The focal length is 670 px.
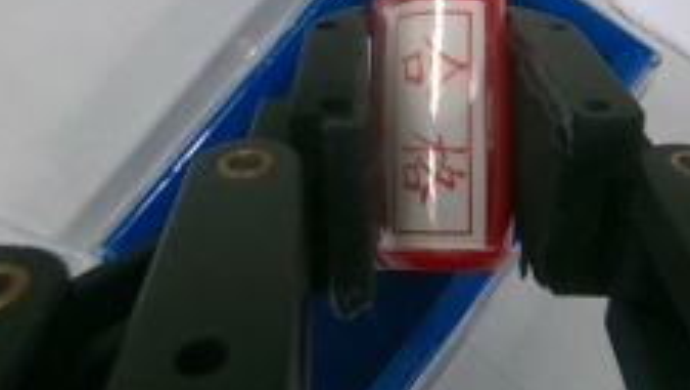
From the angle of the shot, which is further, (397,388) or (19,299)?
(397,388)

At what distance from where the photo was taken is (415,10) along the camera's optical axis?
0.332ft

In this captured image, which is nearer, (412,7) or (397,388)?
(412,7)

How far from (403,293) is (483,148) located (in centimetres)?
7.6

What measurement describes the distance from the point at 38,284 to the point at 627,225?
0.067 m

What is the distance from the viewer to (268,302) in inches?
2.41

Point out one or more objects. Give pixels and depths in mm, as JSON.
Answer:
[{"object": "red stamp", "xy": [443, 121], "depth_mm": 100}]

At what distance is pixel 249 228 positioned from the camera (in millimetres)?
71

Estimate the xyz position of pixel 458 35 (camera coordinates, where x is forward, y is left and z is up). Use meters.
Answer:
(0.100, -0.018, 0.025)

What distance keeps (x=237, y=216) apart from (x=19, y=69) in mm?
157

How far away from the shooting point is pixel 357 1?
181 millimetres

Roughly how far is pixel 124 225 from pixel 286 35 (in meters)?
0.064

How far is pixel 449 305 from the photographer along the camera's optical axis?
0.549 ft

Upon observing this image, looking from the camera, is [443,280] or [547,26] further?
[443,280]

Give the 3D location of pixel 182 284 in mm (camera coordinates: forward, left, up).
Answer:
(63, 15, -8)

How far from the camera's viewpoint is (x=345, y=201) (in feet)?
0.284

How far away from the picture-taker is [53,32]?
19.9cm

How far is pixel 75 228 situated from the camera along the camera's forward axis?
7.55 inches
